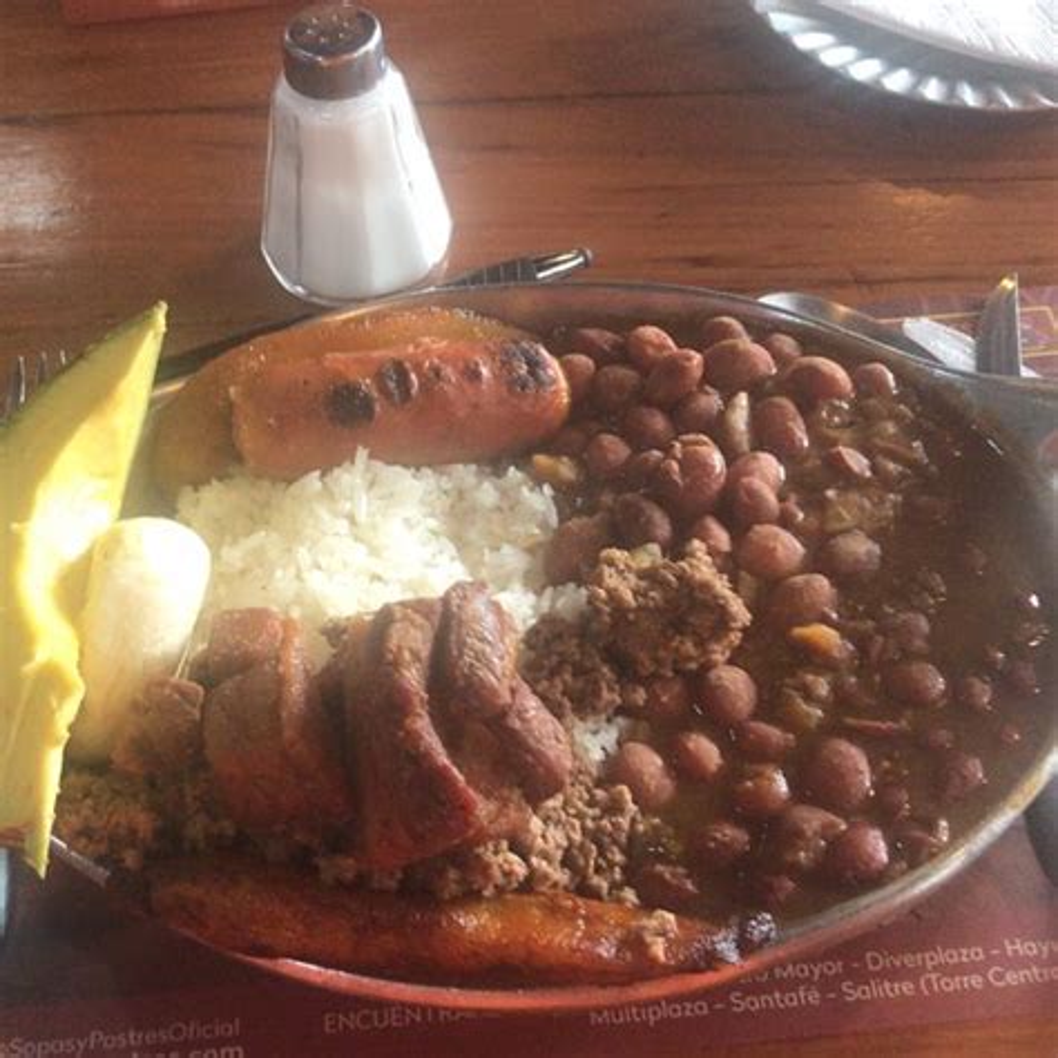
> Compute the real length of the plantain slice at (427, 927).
About 15.3 cm, I think.
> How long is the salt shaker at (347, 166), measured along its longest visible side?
Probably 9.8 cm.
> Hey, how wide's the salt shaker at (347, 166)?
Roughly 5.5 cm.
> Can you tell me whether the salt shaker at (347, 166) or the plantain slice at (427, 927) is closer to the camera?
The plantain slice is closer.
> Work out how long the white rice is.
It comes to about 11.2 cm.
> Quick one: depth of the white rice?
Close to 64.6 cm.
